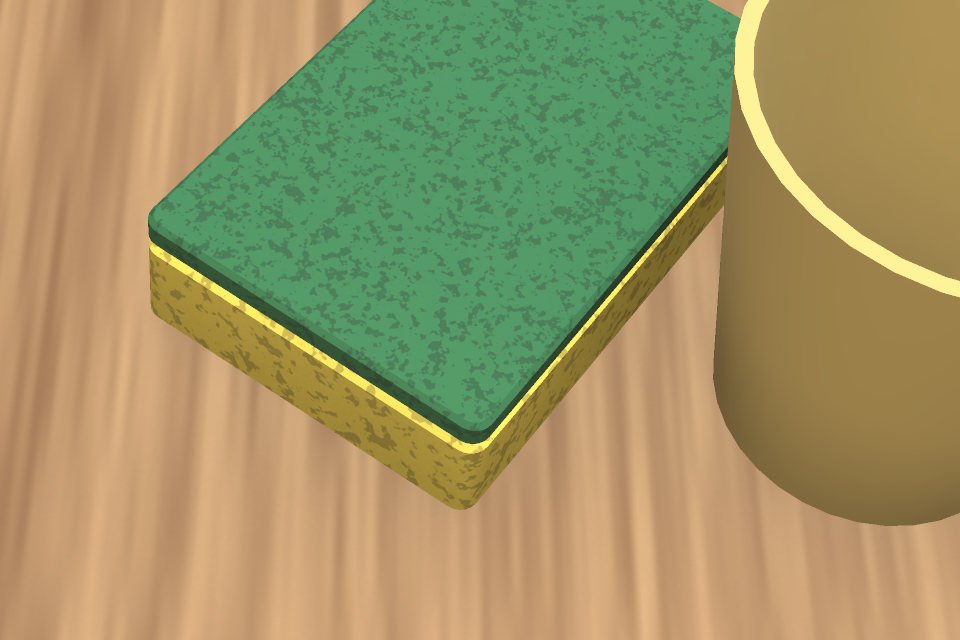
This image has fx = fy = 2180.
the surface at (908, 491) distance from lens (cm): 37.5
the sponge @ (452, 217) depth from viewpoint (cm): 38.3
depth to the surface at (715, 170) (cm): 40.6
